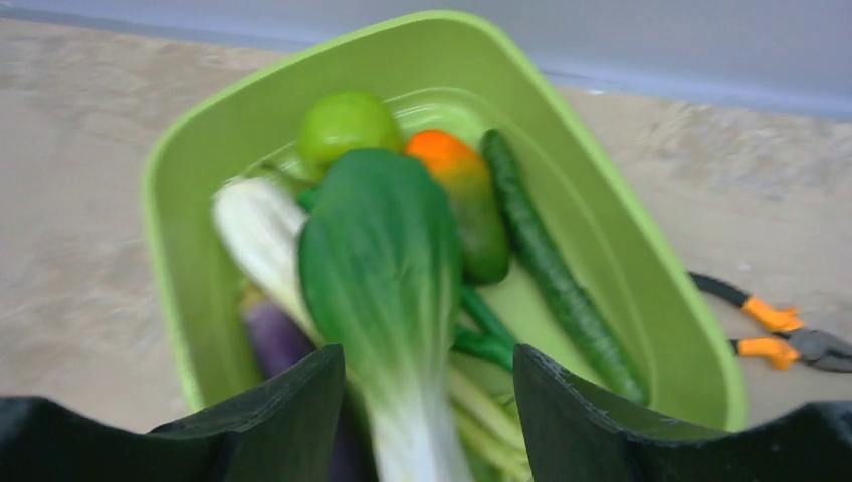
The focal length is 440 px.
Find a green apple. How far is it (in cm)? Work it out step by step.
Pixel: (347, 123)
Endpoints: (297, 146), (391, 114)
Apparent size = sqrt((391 - 297)^2 + (146 - 114)^2) = 99 px
Physical size: about 7.2 cm
Depth = focal length * physical size / apparent size = 440 * 7.2 / 99 = 32.0 cm
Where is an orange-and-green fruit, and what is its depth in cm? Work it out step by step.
Pixel: (456, 166)
Endpoints: (432, 129), (503, 278)
Apparent size = sqrt((503 - 432)^2 + (278 - 129)^2) = 165 px
Physical size: about 11.8 cm
Depth = focal length * physical size / apparent size = 440 * 11.8 / 165 = 31.5 cm
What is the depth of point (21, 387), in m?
0.328
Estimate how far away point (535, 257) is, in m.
0.306
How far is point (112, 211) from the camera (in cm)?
37.4
